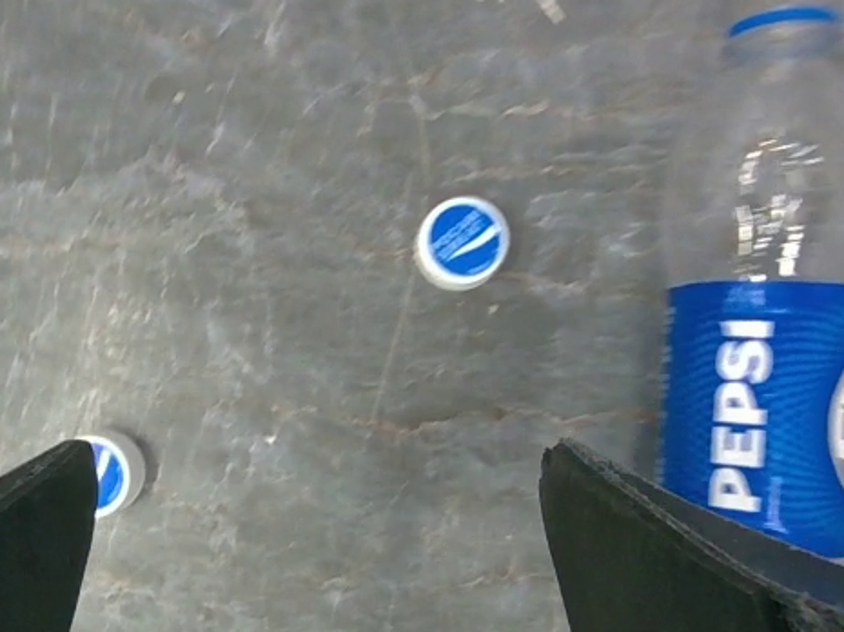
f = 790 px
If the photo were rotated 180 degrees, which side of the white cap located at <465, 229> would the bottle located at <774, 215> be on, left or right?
Left.

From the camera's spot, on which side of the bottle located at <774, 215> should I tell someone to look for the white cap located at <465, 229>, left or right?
Left.

